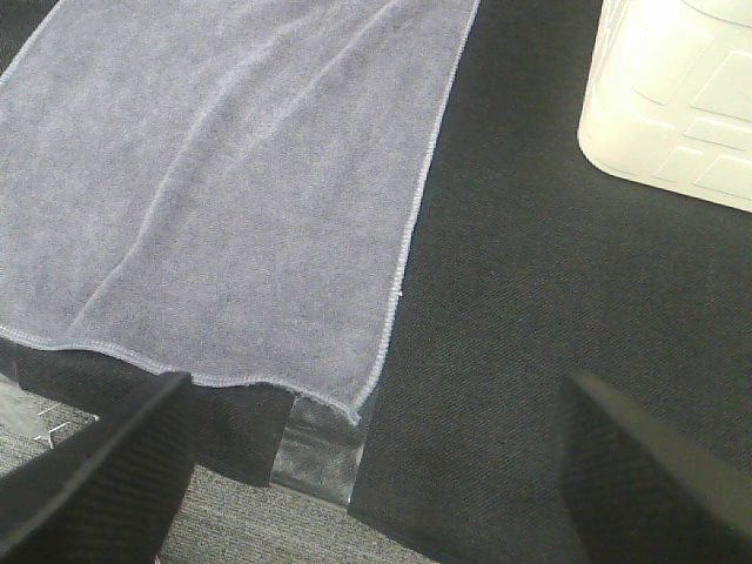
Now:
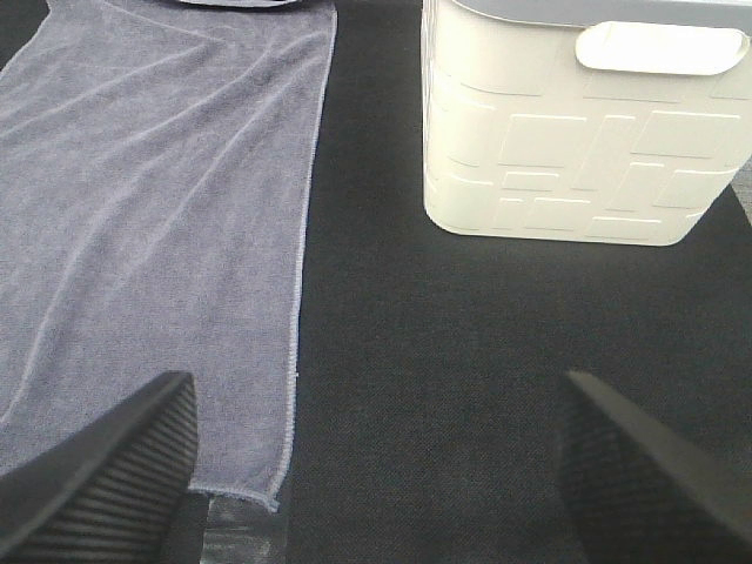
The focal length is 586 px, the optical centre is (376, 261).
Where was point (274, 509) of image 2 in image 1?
[355, 422]
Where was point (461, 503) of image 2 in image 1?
[545, 468]
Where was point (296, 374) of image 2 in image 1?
[400, 292]
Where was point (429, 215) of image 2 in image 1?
[581, 146]
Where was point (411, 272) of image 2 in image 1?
[545, 207]
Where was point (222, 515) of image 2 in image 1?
[305, 414]
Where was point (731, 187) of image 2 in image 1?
out of view
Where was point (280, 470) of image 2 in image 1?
[367, 385]
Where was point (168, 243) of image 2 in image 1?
[293, 122]
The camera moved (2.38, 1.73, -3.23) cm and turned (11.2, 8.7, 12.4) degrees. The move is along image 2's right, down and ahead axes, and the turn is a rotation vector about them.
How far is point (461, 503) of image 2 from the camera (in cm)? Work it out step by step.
In image 1: (545, 468)
Lens distortion: small
With the camera's turn undone = (545, 468) rotated by (-11.2, -8.7, -12.4) degrees = (517, 561)
Parallax in y = 561 - 503 = 58 px
Pixels from centre = 561 - 261 = 300 px
Depth = (focal length · move down - pixels from centre · move ahead) / parallax = (586 · 1.73 - 300 · (-3.23)) / 58 = (1013.78 - (-969)) / 58 = 1982.78 / 58 = 34.2 cm
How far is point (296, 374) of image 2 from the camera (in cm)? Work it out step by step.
In image 1: (400, 292)
Lens distortion: small
With the camera's turn undone = (400, 292) rotated by (-11.2, -8.7, -12.4) degrees = (330, 413)
Parallax in y = 413 - 374 = 39 px
Pixels from centre = 413 - 261 = 152 px
Depth = (focal length · move down - pixels from centre · move ahead) / parallax = (586 · 1.73 - 152 · (-3.23)) / 39 = (1013.78 - (-490.96)) / 39 = 1504.74 / 39 = 38.6 cm
